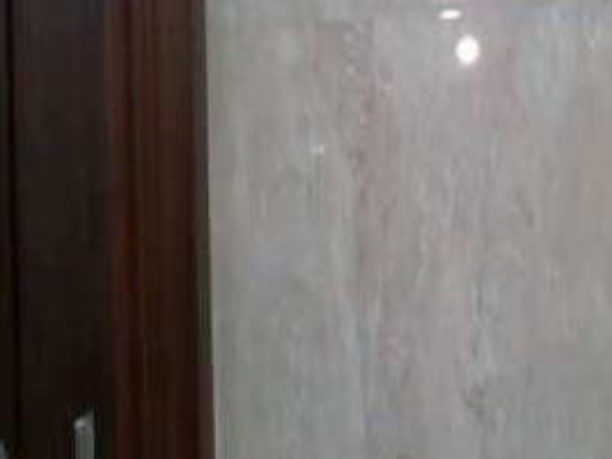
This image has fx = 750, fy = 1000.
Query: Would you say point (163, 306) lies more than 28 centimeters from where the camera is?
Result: Yep
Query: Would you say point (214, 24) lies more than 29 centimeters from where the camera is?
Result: Yep
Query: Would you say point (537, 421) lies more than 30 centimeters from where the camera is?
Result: Yep
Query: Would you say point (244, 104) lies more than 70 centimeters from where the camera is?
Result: Nope
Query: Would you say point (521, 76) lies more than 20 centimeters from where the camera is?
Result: Yep
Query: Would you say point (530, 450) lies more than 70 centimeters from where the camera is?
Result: Nope
